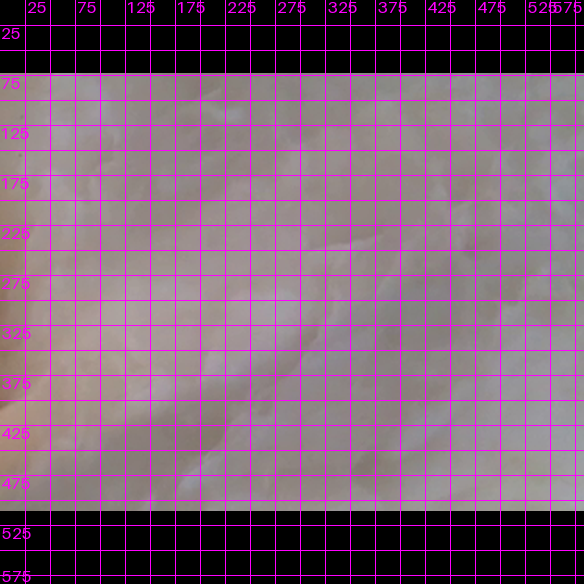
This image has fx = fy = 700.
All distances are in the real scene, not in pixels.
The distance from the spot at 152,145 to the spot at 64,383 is 86 mm.
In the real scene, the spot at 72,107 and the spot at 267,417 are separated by 130 mm, point to point.
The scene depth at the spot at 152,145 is 238 mm.
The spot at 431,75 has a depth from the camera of 223 mm.
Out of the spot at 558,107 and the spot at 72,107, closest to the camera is the spot at 558,107.
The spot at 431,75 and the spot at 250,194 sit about 67 mm from each other.
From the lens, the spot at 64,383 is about 230 mm away.
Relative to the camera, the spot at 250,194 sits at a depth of 228 mm.
